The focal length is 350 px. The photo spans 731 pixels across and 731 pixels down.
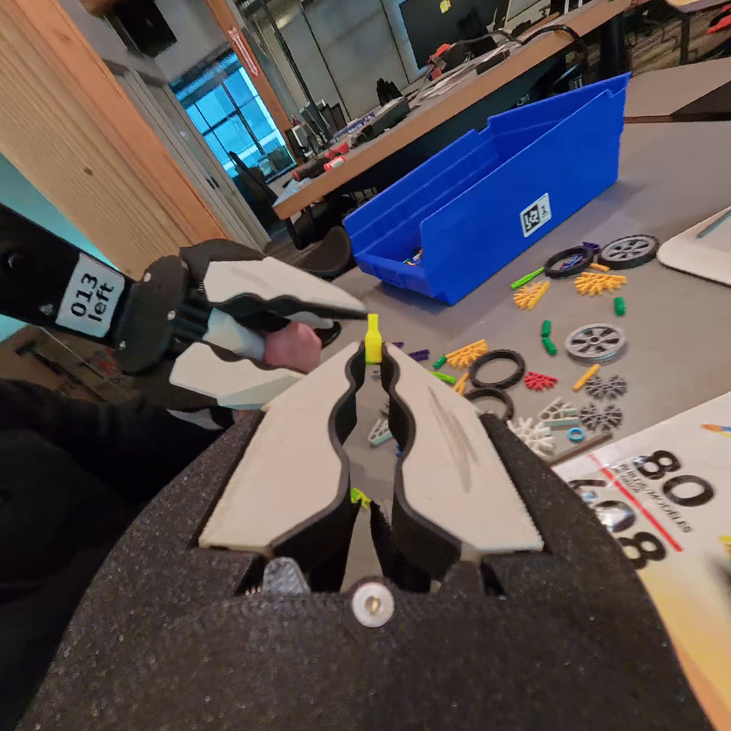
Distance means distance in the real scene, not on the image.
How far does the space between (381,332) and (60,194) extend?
0.620 m

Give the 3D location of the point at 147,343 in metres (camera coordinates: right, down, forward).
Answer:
(-0.121, -0.011, 0.199)

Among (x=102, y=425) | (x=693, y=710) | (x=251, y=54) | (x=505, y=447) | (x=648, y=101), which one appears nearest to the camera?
(x=693, y=710)

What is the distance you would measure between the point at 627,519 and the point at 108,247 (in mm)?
841

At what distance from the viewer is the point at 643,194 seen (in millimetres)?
374

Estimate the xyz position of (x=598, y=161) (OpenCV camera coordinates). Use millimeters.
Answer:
(264, -227, 395)

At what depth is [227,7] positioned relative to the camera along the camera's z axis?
384.8 cm

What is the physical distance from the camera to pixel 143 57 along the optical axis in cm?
462.6

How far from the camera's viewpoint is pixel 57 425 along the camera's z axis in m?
0.332

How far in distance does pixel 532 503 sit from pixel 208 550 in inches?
2.48

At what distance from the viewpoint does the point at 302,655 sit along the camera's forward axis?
4.4cm

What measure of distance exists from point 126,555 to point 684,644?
0.594ft

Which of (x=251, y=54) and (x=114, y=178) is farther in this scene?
(x=251, y=54)

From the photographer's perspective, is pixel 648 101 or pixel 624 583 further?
pixel 648 101

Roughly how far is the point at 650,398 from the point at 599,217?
267mm

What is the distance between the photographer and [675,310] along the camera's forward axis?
245 millimetres

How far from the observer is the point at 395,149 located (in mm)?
720

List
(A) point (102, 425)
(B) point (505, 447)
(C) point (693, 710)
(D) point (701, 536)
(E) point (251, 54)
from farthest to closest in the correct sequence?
(E) point (251, 54), (A) point (102, 425), (D) point (701, 536), (B) point (505, 447), (C) point (693, 710)

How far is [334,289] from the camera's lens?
163 mm

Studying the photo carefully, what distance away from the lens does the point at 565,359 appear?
0.857 ft

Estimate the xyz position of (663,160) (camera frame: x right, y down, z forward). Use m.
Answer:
(0.347, -0.235, 0.405)

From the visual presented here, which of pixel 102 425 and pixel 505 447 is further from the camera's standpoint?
pixel 102 425
